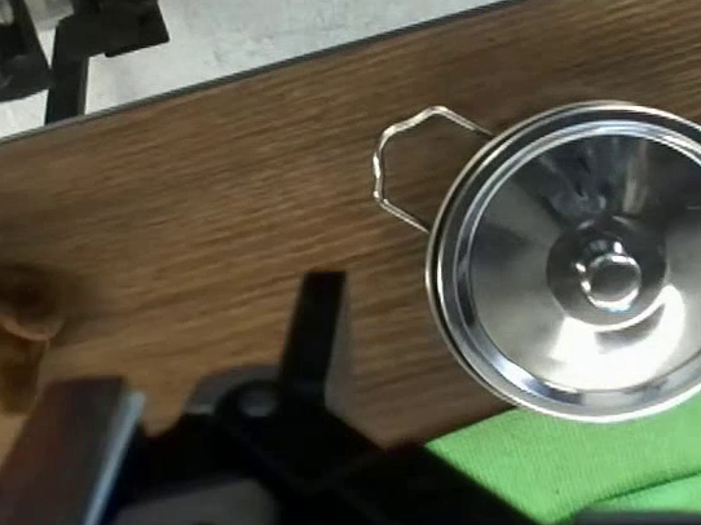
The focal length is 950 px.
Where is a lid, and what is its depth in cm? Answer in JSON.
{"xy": [600, 235], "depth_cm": 26.8}
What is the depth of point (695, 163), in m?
0.26
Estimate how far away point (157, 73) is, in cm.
94.4
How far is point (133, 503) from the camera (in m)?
0.10
